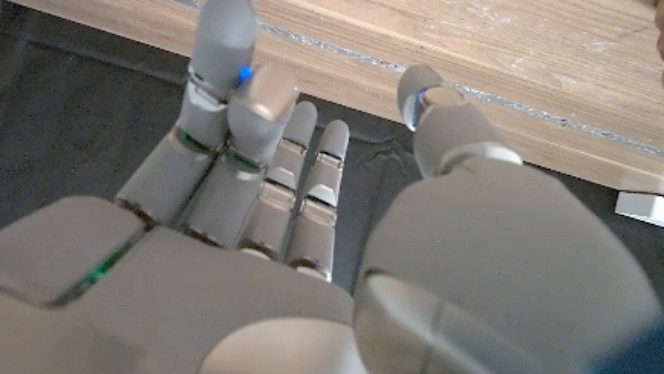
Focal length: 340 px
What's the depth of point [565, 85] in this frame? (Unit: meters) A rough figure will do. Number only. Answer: 0.36
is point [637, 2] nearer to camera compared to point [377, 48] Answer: yes
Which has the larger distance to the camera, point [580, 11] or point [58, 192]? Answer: point [58, 192]
